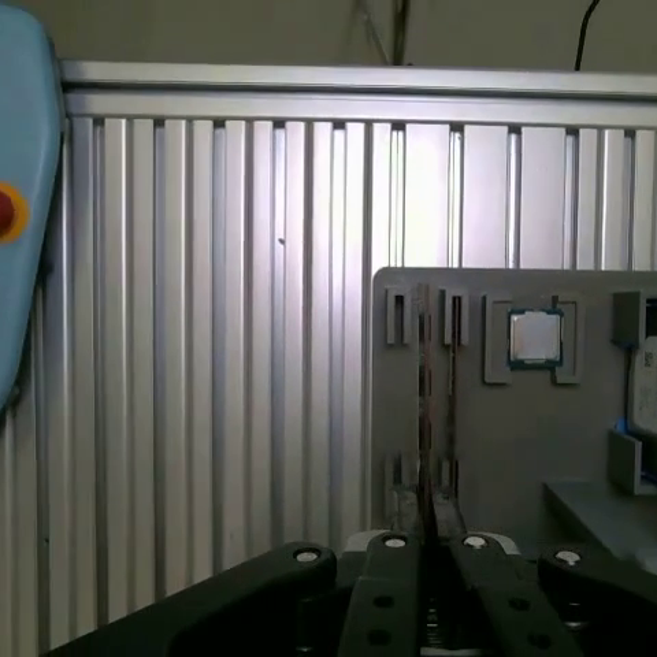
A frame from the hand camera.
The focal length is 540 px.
[request] How far from the camera would you say the small square silver CPU chip at <537, 329> is?
A. 227mm
B. 346mm
C. 148mm
D. 97mm
[reply] B. 346mm
[request] Judging by the image, how wide do you think the small square silver CPU chip at <537, 329> is?
A. 96mm
B. 34mm
C. 57mm
D. 20mm
[reply] B. 34mm
